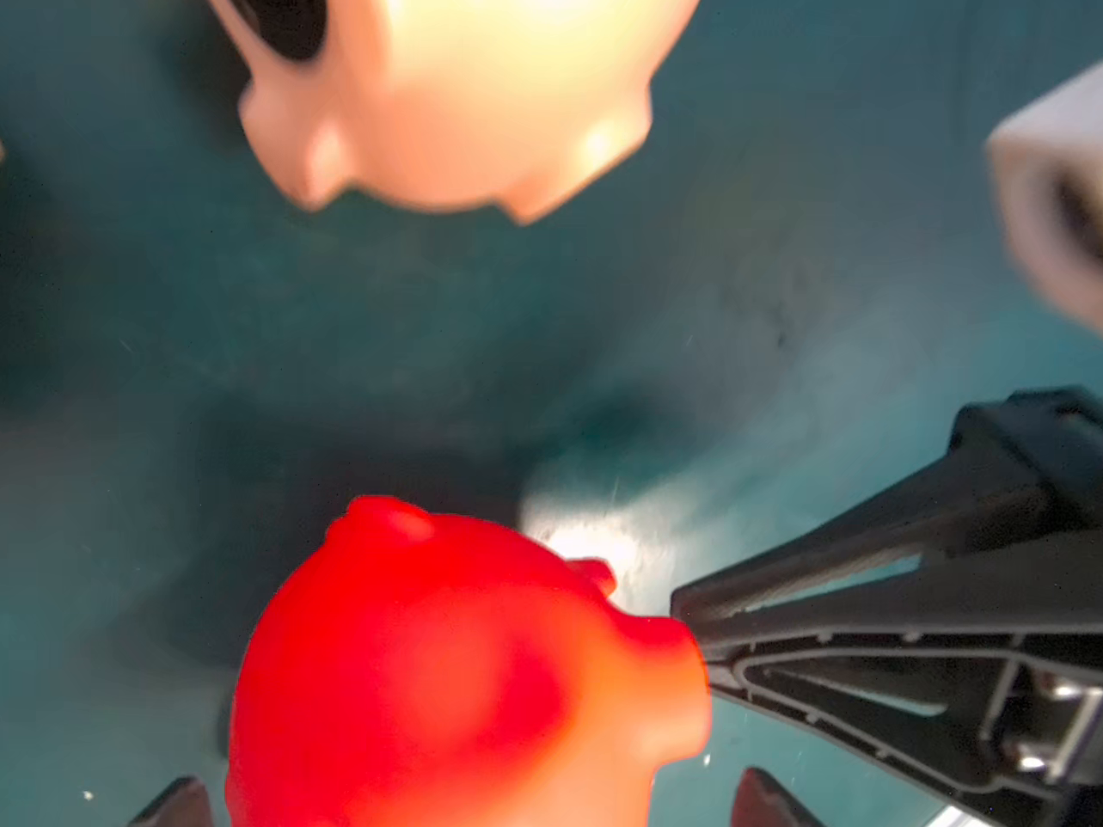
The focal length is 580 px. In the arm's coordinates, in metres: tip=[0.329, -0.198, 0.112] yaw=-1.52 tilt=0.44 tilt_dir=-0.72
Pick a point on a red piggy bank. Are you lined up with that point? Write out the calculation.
Red piggy bank: at (453, 701)
Where the gripper would land: (462, 747)
Offset right in the image ~ 0.000 m
Offset up in the image ~ 0.005 m
Image right, in the arm's axes = (cos(yaw), sin(yaw)) = (cos(-1.52), sin(-1.52)) = (0.051, -0.999)
Image up, in the arm's axes = (-sin(yaw), cos(yaw)) = (0.999, 0.051)
Move = offset right * image right + offset up * image up = 0.000 * (0.051, -0.999) + 0.005 * (0.999, 0.051) = (0.005, 0.000) m
New position = tip + move = (0.329, -0.198) + (0.005, 0.000) = (0.334, -0.198) m
Distance to move = sqrt(0.005**2 + 0.000**2) = 0.005 m
Lined up (within 0.02 m)? 0.005 < 0.02, so yes
